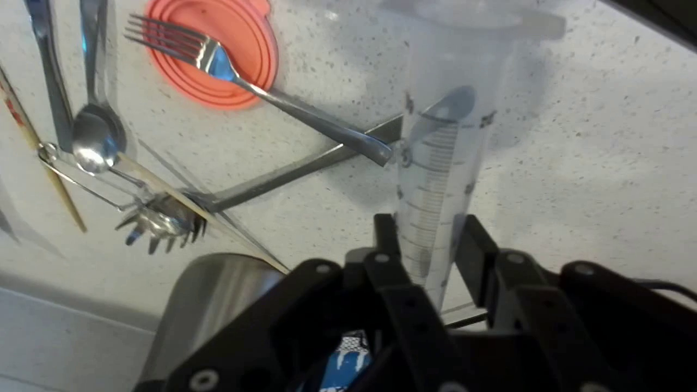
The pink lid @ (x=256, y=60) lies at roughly 28.0 cm from the camera.
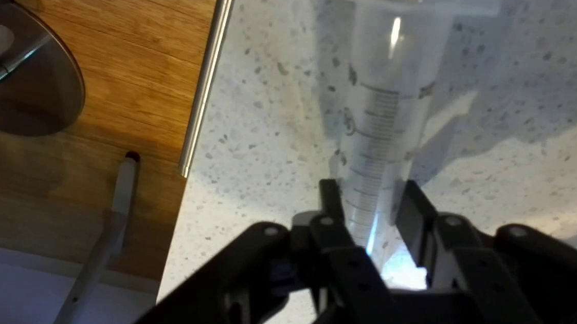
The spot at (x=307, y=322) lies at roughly 26.5 cm from the camera.
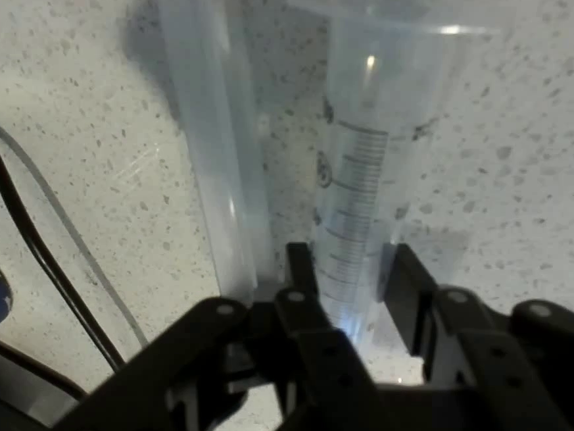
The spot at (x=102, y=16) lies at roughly 17.7 cm from the camera.
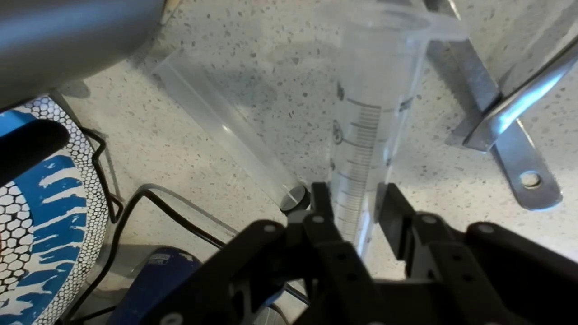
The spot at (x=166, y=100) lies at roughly 25.3 cm from the camera.
